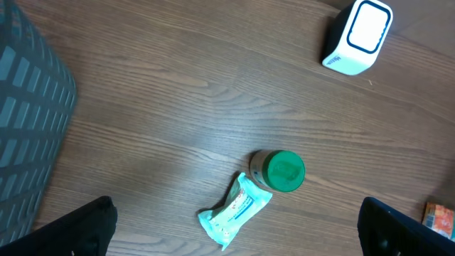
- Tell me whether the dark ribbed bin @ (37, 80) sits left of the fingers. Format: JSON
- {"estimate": true}
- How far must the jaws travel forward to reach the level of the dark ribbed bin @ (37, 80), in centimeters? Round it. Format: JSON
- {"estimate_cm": 17}
